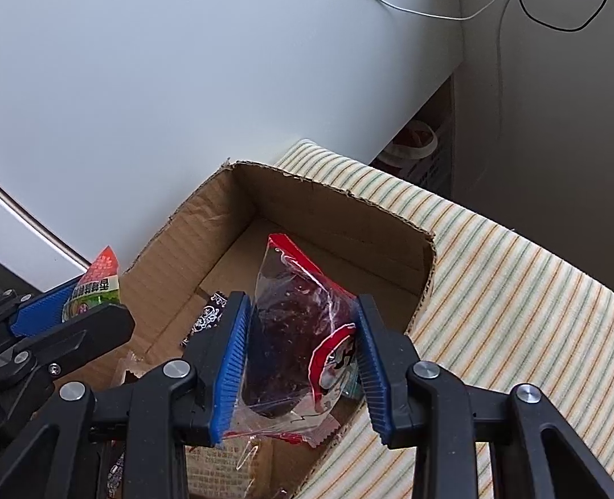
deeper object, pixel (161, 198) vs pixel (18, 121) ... pixel (161, 198)
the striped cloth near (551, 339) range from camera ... 6.8 inches
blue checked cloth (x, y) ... not in the image
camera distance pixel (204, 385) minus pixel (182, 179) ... -7.7 inches
